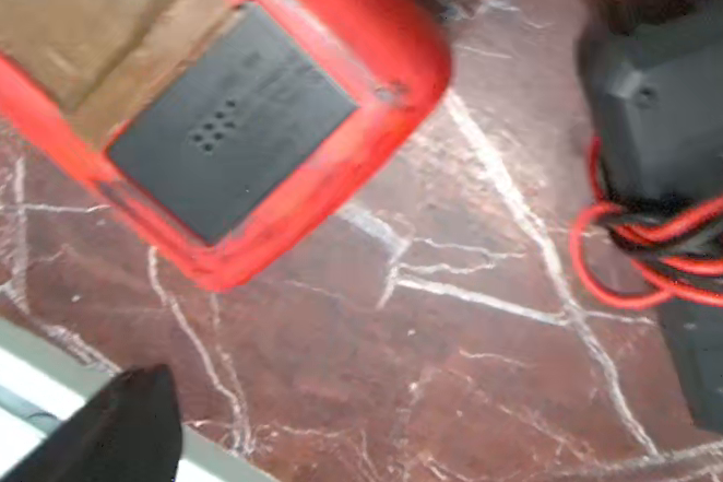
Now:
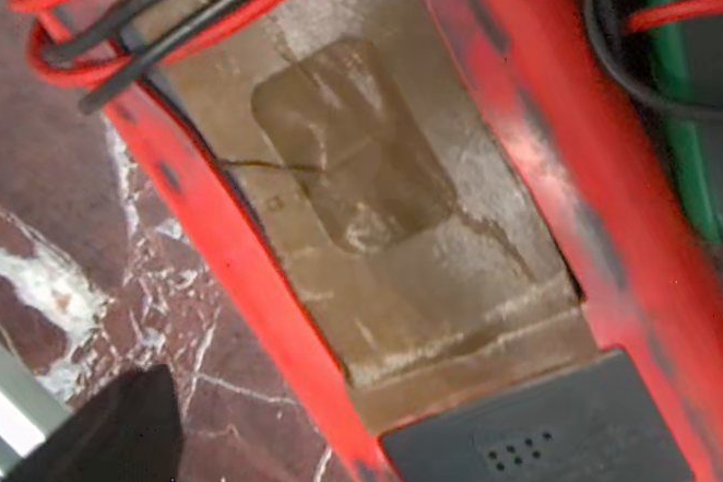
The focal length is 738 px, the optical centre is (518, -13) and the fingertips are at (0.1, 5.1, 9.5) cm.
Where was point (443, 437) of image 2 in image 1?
[153, 135]
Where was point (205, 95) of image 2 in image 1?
out of view
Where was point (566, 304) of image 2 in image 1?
out of view
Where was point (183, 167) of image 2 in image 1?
out of view
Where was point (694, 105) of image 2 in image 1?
out of view
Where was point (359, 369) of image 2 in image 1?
[66, 96]
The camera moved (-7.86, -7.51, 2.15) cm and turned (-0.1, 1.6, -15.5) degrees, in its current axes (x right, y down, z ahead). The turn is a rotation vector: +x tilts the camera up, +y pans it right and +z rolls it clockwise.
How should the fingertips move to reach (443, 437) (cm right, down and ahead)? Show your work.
Same point in image 1: (153, 135)
Lens distortion: small
With the camera's turn undone = (153, 135) rotated by (0.1, -1.6, 15.5) degrees = (101, 29)
Parallax in y = 29 - 437 = -408 px
Pixels from centre = 29 - (-13) = 42 px
Depth = (focal length * move down - pixels from centre * move ahead) / parallax = (738 * (-7.51) - 42 * 2.15) / (-408) = (-5542.38 - 90.3) / (-408) = -5632.68 / (-408) = 13.8 cm
Right of the camera ~ -1.4 cm
Down from the camera ~ 7.9 cm
Offset = (right, down, depth) - fingertips = (-1.4, 7.9, 13.8) - (0.1, 5.1, 9.5) = (-1.5, 2.8, 4.3) cm
Between the fingers? no
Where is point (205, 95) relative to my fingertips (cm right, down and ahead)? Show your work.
Same point in image 1: out of view, so can't triangulate
Estimated depth ~ 12.9 cm
Right of the camera = (x - centre x) * depth / focal length = (205 - 518) * 12.9 / 738 = -5.5 cm
Down from the camera = (y - centre y) * depth / focal length = (95 - (-13)) * 12.9 / 738 = 1.9 cm
Offset = (right, down, depth) - fingertips = (-5.5, 1.9, 12.9) - (0.1, 5.1, 9.5) = (-5.6, -3.2, 3.4) cm
Between the fingers? no
